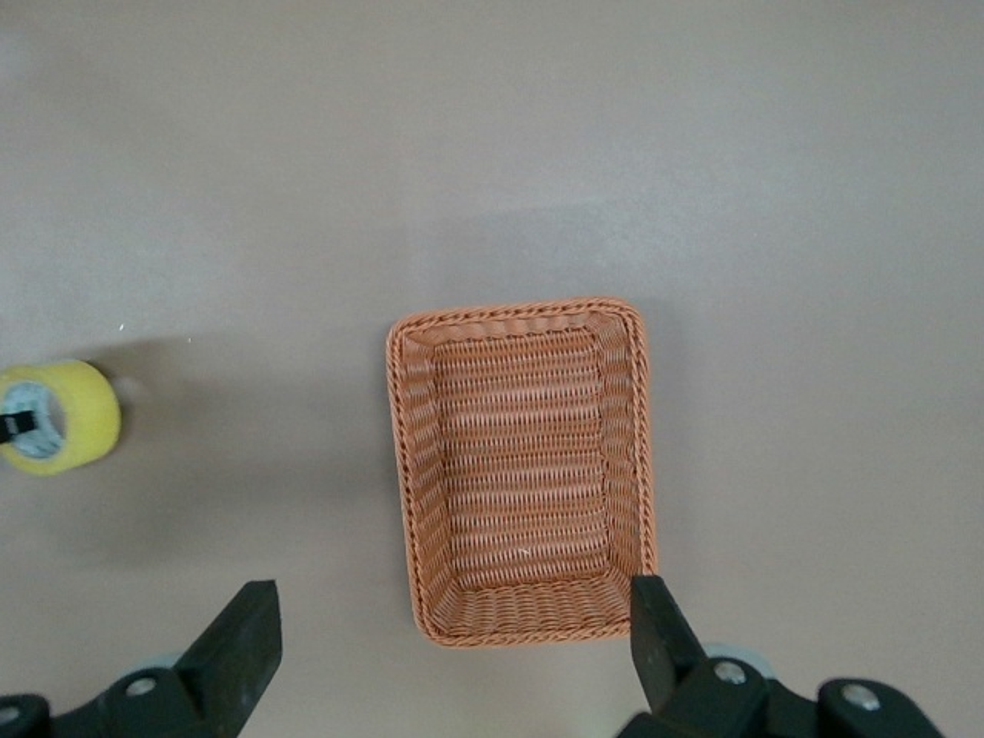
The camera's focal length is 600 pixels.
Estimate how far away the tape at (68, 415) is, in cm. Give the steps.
Physical size ~ 10.5 cm
Opposite edges: (61, 363), (61, 471)
Apparent size = 471 - 363 = 108 px
Depth = focal length * physical size / apparent size = 600 * 10.5 / 108 = 58.3 cm
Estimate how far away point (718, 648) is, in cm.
65.2
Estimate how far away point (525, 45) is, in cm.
57.7
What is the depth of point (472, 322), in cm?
57.2
